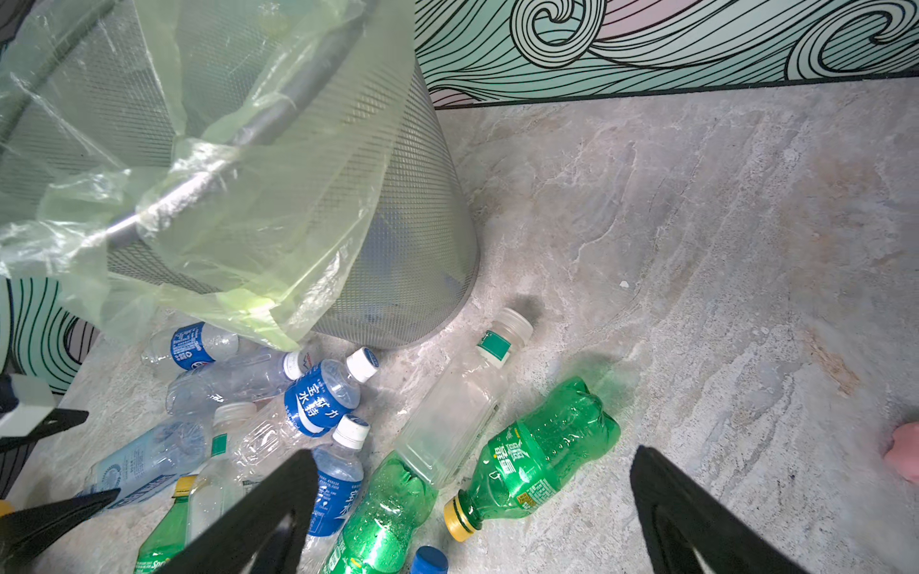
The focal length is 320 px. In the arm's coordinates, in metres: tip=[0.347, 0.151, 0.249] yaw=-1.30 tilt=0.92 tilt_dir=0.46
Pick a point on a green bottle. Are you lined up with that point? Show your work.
Green bottle: at (542, 448)
Spot straight below the gripper: (526, 450)
Gap right in the image ≈ 0.013 m
Gap up in the image ≈ 0.001 m
Image right, in the arm's axes = (cos(yaw), sin(yaw)) = (cos(-1.30), sin(-1.30)) = (0.267, -0.964)
Image up, in the arm's axes = (-sin(yaw), cos(yaw)) = (0.964, 0.267)
Move = gap right × image right + gap up × image up = 0.013 × (0.267, -0.964) + 0.001 × (0.964, 0.267) = (0.004, -0.012) m
Goal = tip + move = (0.347, 0.151) + (0.004, -0.012) = (0.351, 0.139) m
Length of the move = √(0.004² + (-0.012)²) = 0.013 m
Lined up (within 0.02 m)? 0.013 < 0.02, so yes
